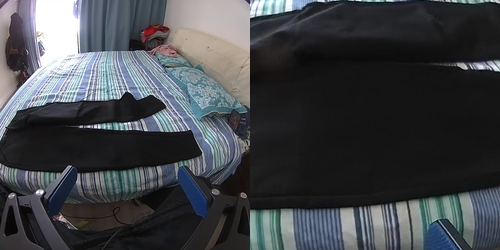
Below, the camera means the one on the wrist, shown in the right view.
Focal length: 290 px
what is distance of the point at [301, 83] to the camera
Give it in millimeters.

Its depth is about 388 mm.

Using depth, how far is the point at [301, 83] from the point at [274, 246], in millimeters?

Roughly 219 mm in a straight line.

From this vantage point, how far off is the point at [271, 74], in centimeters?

The camera is 39.7 cm from the point at [271, 74].

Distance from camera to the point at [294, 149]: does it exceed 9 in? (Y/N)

Y

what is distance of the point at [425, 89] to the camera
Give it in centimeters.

About 39.6 cm.

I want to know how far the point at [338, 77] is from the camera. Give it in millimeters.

Looks like 395 mm.

